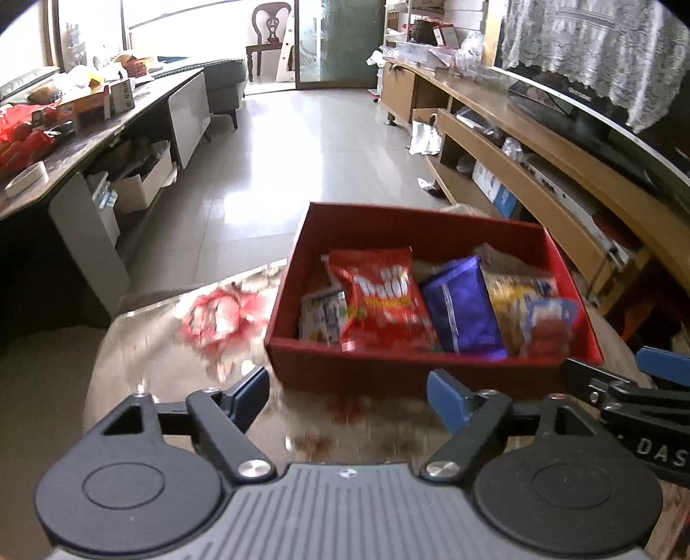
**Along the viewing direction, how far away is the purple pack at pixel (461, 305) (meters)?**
roughly 0.261 m

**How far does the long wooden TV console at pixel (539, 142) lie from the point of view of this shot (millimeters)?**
roughly 440 mm

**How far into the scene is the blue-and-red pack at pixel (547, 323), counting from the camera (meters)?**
roughly 0.238 m

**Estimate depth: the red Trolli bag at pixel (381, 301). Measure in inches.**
roughly 10.2 in

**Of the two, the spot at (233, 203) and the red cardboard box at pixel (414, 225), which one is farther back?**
the spot at (233, 203)

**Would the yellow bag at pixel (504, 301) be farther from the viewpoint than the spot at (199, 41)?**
no

